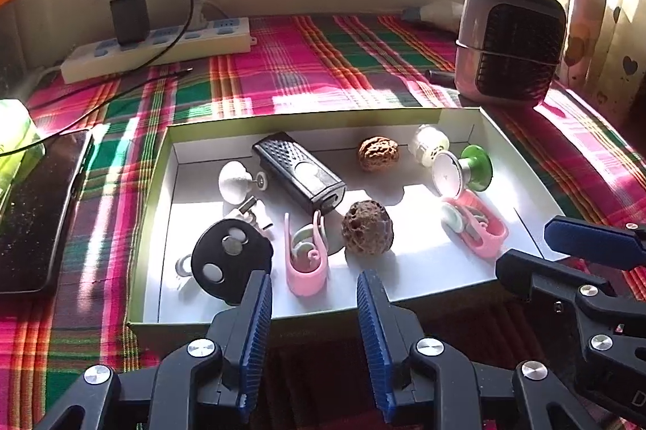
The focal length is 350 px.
Which is it in the photo: is the shallow white cardboard tray near <428, 263> to the left or to the right of the black remote near <308, 181>?
Answer: right
Would a person carrying the pink hook-shaped clip near <302, 283> over to the shallow white cardboard tray near <428, 263> have to move it toward the right or the left side of the photo?
Answer: right
At a 4 centimeters opening, is the black remote near <308, 181> too wide for the gripper fingers?
Answer: no
Answer down or up: on screen, which way is the black remote near <308, 181> from the pink hook-shaped clip near <302, 283>?
Answer: up
Moving the shallow white cardboard tray near <428, 263> toward the black remote near <308, 181>: up or down, as seen in the picture?
Answer: up
The location of the black smartphone near <21, 265>: how do I move the shallow white cardboard tray near <428, 263> there, using the camera's left/right, up/down and forward/back? Roughly is fine.
Answer: left by 26 centimeters / down by 1 centimeter / back by 3 centimeters
